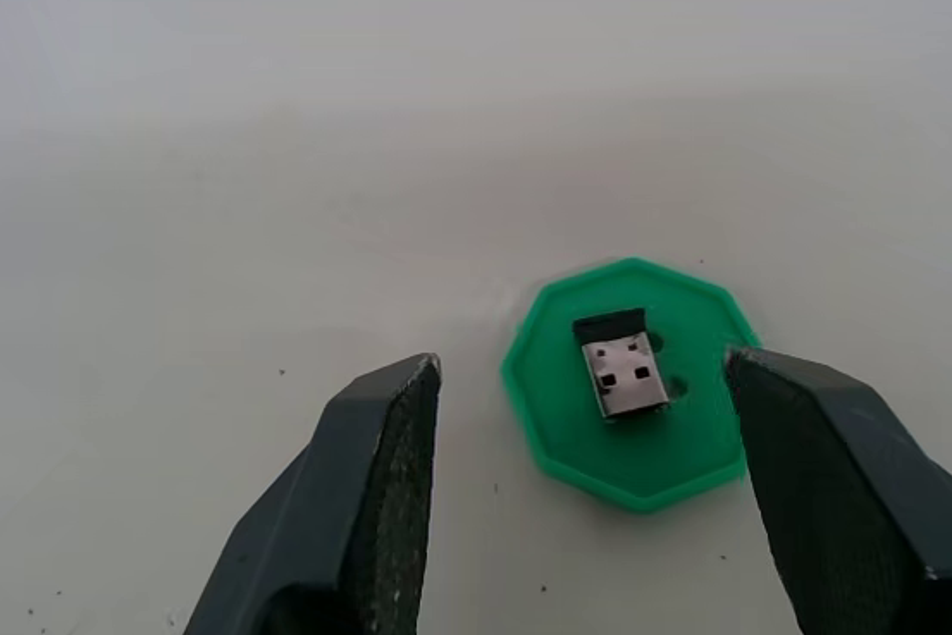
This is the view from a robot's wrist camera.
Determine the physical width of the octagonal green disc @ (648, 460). about 4.8 cm
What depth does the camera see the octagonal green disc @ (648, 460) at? about 11.9 cm
